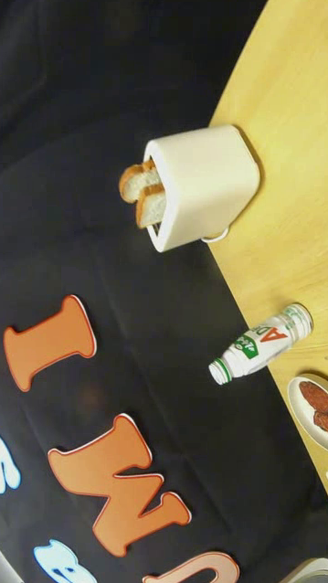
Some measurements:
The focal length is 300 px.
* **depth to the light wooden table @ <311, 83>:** 21.7cm
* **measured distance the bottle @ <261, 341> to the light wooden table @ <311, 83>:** 35.2cm
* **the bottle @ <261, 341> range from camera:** 39.8cm
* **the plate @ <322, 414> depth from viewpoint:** 45.0cm
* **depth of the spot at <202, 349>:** 69.3cm
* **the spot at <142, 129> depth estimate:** 74.9cm
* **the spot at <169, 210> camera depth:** 35.4cm
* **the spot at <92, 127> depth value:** 72.8cm
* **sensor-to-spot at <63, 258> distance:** 68.7cm
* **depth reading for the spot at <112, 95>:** 65.3cm
